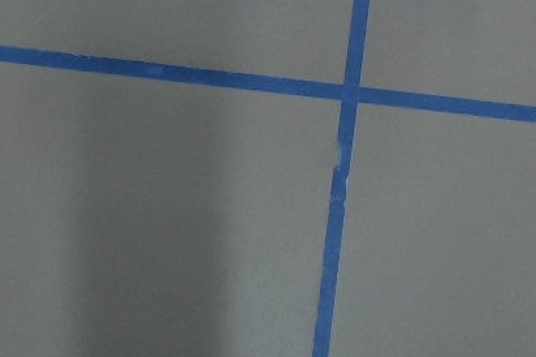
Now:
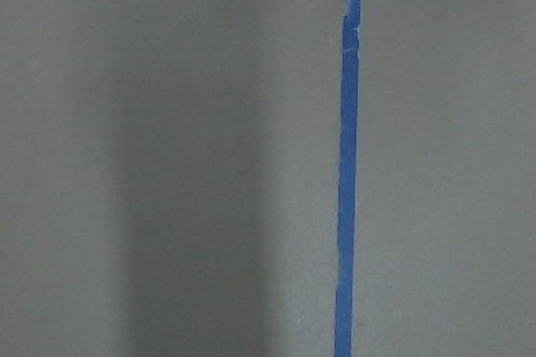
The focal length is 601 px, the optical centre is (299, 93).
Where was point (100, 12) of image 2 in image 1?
[100, 140]
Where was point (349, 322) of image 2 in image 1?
out of view
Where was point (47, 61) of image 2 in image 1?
[41, 183]
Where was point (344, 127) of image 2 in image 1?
[324, 271]
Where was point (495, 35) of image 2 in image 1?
[471, 198]
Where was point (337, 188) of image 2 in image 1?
[313, 329]
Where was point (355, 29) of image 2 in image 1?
[344, 180]
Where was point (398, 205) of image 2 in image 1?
[369, 350]
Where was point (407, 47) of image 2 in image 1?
[390, 202]
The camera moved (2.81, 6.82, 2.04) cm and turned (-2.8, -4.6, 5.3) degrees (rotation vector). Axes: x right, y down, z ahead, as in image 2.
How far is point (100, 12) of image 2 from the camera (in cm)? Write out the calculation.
Match in image 1: (100, 140)
Lens distortion: small
Corrected for the turn = (100, 140) rotated by (2.8, 4.6, -5.3) degrees = (156, 125)
Disparity in y = 125 − 12 = 113 px
Pixels from centre = 125 − 93 = 32 px
Depth = (focal length × move down − pixels from centre × move ahead) ÷ disparity = (601 × 6.82 − 32 × 2.04) ÷ 113 = (4098.82 − 65.28) ÷ 113 = 4033.54 ÷ 113 = 35.7 cm
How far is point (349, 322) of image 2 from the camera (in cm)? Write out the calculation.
Match in image 1: out of view, so can't triangulate
Estimated depth ≈ 35.7 cm
